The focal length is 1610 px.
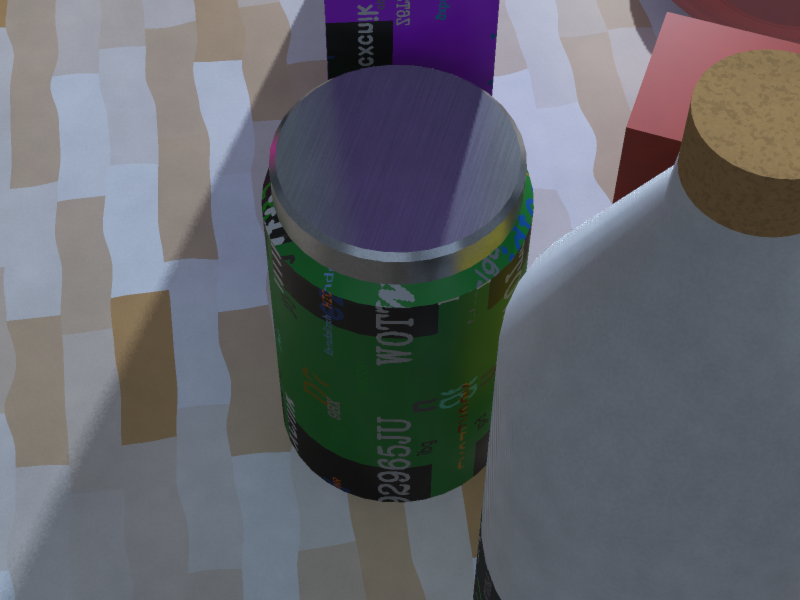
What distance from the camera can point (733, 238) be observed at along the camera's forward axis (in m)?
0.285

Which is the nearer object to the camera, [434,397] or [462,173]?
[462,173]

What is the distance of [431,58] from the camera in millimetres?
520

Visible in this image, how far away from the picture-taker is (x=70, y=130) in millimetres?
687

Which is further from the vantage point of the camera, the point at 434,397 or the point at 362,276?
the point at 434,397

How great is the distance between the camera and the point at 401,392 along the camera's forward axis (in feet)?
1.698

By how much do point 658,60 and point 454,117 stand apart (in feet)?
0.534

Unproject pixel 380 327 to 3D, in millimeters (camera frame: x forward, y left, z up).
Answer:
(488, 6, -8)

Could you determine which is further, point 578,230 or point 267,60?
point 267,60

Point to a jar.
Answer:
(393, 275)

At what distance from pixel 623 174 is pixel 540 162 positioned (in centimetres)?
5.5

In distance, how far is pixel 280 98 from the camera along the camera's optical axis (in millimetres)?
698

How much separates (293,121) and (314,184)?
0.026m

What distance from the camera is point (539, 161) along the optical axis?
678 mm

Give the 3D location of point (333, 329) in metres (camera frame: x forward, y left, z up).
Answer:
(0.497, 0.020, -0.009)

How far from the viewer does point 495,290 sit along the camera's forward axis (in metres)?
0.493

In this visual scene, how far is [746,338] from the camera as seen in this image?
0.296 m

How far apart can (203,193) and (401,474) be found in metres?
0.170
